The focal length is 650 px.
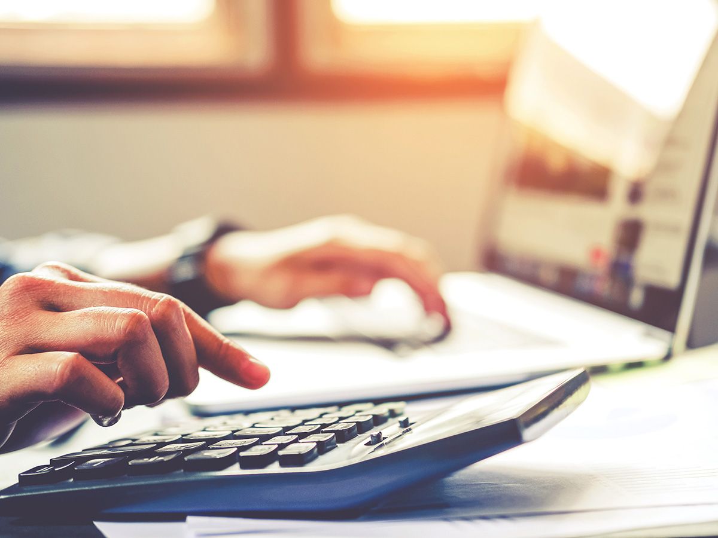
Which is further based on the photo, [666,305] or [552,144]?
[552,144]

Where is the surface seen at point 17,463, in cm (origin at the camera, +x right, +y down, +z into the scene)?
(-21, 12, 41)

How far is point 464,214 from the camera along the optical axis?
4.48 feet

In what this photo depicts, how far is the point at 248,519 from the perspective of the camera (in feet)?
0.95

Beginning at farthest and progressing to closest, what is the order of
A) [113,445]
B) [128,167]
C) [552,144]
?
[128,167], [552,144], [113,445]

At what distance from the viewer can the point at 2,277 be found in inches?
28.9

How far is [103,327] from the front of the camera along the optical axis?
35 centimetres

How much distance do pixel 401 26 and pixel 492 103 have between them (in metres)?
0.25

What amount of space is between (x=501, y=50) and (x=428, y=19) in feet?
0.56

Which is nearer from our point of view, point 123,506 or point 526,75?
point 123,506

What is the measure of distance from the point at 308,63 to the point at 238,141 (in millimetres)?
209

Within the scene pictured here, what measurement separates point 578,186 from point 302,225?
683mm

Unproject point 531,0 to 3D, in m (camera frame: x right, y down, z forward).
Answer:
(0.38, -0.59, 1.42)

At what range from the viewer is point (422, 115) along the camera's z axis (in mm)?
1328

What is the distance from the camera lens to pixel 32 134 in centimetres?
124

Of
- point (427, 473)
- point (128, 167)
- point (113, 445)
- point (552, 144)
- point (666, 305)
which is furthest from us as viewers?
point (128, 167)

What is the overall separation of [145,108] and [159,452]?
107 cm

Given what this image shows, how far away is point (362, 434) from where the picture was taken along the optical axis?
13.2 inches

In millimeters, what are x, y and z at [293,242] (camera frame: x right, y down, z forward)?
(-86, -34, 851)

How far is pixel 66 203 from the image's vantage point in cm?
126

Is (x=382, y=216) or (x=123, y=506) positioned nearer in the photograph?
(x=123, y=506)

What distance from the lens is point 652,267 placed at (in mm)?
565

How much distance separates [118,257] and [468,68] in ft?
2.64
